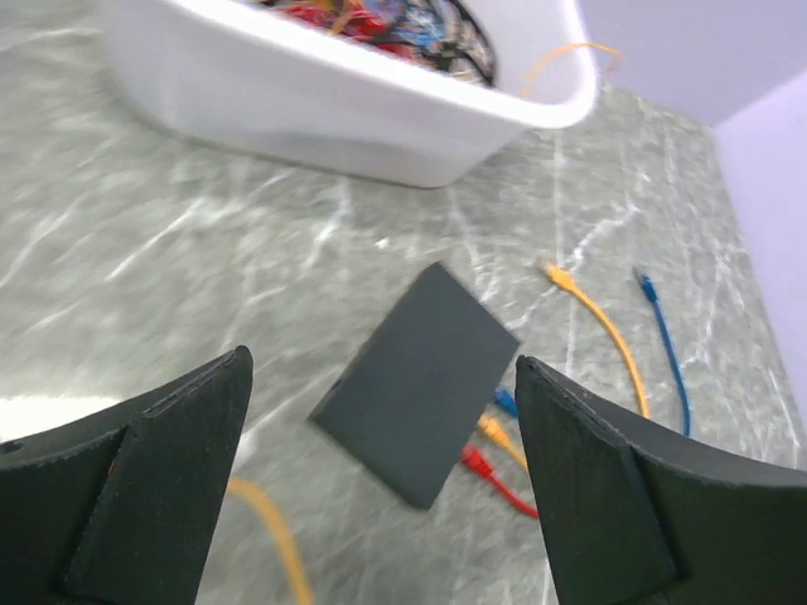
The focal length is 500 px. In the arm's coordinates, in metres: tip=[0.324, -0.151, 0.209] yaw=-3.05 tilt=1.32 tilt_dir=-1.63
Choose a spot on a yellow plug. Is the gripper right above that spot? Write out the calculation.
Yellow plug: pixel (488, 425)
Going straight down, the gripper lands at: (238, 438)
Gap right in the image ≈ 0.180 m
Gap up in the image ≈ 0.023 m
Image right, in the arm's axes = (cos(yaw), sin(yaw)) = (cos(-3.05), sin(-3.05)) = (-0.996, -0.091)
Image up, in the arm's axes = (-sin(yaw), cos(yaw)) = (0.091, -0.996)
Move = gap right × image right + gap up × image up = 0.180 × (-0.996, -0.091) + 0.023 × (0.091, -0.996) = (-0.177, -0.039) m
Goal = tip + move = (0.324, -0.151) + (-0.177, -0.039) = (0.147, -0.190) m
Distance to move = √((-0.177)² + (-0.039)²) = 0.181 m
Lined up (within 0.02 m)? 0.181 ≥ 0.02, so no
